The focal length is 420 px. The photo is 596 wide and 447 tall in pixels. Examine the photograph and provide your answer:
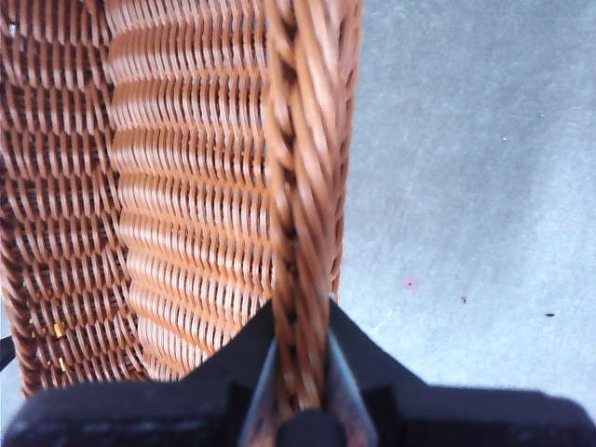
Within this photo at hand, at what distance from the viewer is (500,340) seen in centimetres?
29.0

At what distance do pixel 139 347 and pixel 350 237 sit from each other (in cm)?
16.1

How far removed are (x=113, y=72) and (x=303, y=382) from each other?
8.06 inches

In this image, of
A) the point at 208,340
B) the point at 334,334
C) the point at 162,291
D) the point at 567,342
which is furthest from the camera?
the point at 567,342

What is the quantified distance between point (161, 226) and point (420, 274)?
0.183 meters

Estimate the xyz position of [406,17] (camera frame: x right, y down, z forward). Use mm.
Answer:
(70, -143, 293)

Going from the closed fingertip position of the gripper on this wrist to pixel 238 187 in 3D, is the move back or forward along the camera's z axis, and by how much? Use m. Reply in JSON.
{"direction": "forward", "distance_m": 0.047}

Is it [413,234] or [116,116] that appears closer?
[116,116]

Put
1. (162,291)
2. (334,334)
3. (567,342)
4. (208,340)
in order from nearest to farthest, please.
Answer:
(334,334) < (208,340) < (162,291) < (567,342)

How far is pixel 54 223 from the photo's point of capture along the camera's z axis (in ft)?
0.747

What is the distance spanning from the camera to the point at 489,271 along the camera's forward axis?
0.289 meters

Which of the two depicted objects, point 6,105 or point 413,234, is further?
point 413,234

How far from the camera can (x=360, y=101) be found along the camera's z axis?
307mm

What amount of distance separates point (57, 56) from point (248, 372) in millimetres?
217

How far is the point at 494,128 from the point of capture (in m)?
0.282

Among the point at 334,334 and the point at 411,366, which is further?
the point at 411,366

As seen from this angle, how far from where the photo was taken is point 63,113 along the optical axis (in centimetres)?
22.7

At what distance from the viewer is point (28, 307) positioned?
0.221 metres

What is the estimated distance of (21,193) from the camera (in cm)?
21.8

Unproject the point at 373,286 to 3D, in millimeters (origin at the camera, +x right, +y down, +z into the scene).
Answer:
(51, 48, 314)

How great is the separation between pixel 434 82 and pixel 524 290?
15.4cm

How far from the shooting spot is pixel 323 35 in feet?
0.290

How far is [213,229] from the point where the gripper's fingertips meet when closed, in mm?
76

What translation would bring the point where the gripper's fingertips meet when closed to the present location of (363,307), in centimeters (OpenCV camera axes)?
(4.4, 3.9, 18.4)

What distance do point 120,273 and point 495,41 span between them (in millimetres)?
279

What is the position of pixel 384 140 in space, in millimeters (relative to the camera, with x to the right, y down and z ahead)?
(57, -59, 304)

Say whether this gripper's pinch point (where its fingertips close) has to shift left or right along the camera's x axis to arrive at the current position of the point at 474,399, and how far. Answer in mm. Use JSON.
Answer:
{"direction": "right", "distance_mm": 23}
